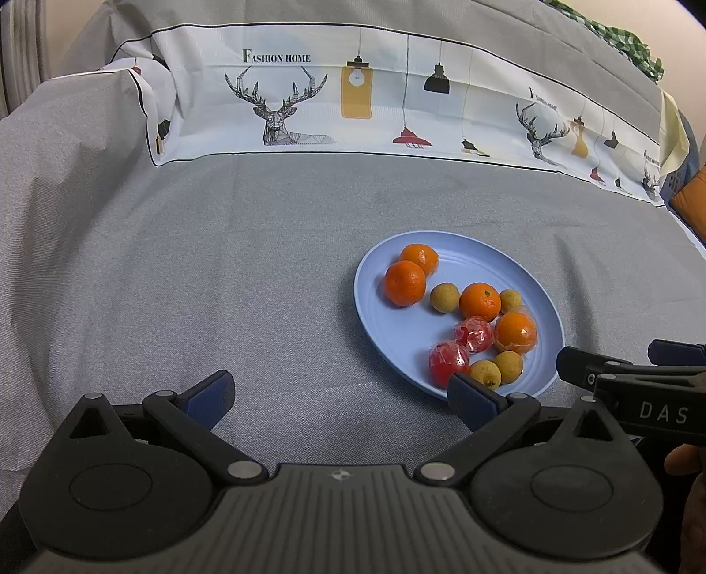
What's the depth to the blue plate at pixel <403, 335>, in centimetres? The camera is 26.3 cm from the blue plate at pixel <403, 335>.
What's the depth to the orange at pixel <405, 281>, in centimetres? The camera is 26.9 cm from the orange at pixel <405, 281>.
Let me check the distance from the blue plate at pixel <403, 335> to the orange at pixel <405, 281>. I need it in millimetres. Around 44 mm, point to point.
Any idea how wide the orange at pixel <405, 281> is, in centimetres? Roughly 3.6 cm.
